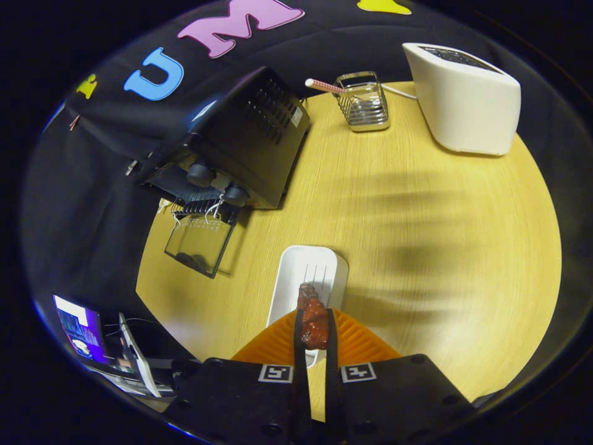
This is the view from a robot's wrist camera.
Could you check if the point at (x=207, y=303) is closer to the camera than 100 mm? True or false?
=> false
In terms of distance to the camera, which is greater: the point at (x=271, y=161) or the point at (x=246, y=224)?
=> The more distant is the point at (x=246, y=224).
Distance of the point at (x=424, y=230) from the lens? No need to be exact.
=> Estimated at 197 mm.
